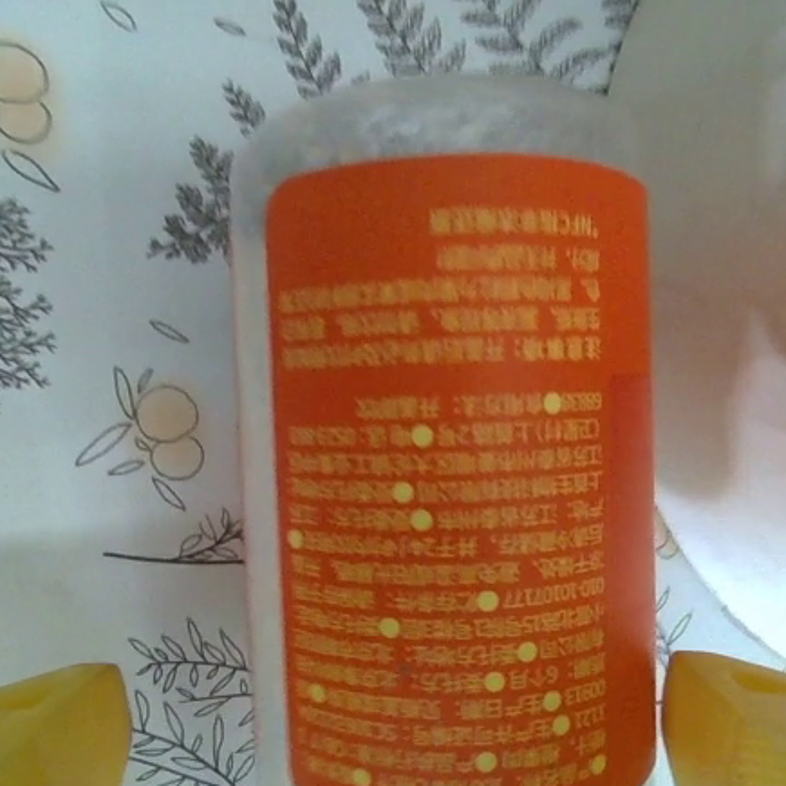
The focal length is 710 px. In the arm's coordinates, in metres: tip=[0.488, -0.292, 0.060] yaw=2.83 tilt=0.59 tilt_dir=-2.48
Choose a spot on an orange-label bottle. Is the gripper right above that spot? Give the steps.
Orange-label bottle: pixel (443, 452)
Spot straight below the gripper: (390, 692)
Error right in the image ≈ -0.002 m
Error up in the image ≈ 0.031 m
Image right, in the arm's axes = (cos(yaw), sin(yaw)) = (cos(2.83), sin(2.83)) = (-0.952, 0.307)
Image up, in the arm's axes = (-sin(yaw), cos(yaw)) = (-0.307, -0.952)
Move = error right × image right + error up × image up = -0.002 × (-0.952, 0.307) + 0.031 × (-0.307, -0.952) = (-0.008, -0.030) m
New position = tip + move = (0.488, -0.292) + (-0.008, -0.030) = (0.480, -0.322) m
Length of the move = √((-0.008)² + (-0.030)²) = 0.031 m
Lined up (within 0.02 m)? 0.031 ≥ 0.02, so no
